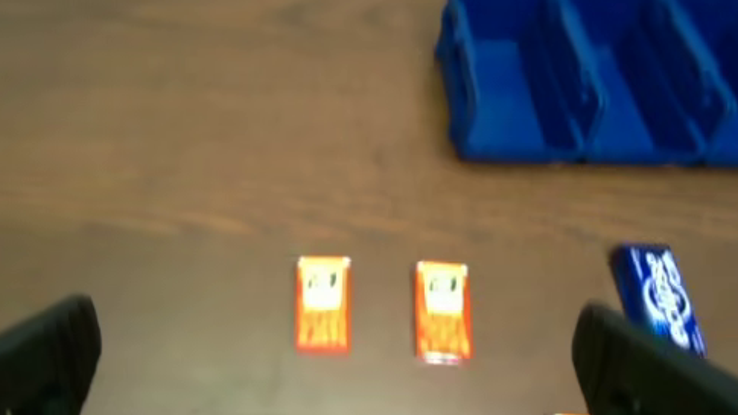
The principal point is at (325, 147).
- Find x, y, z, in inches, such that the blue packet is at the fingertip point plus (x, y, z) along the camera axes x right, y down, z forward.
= (8.9, 2.7, 9.4)
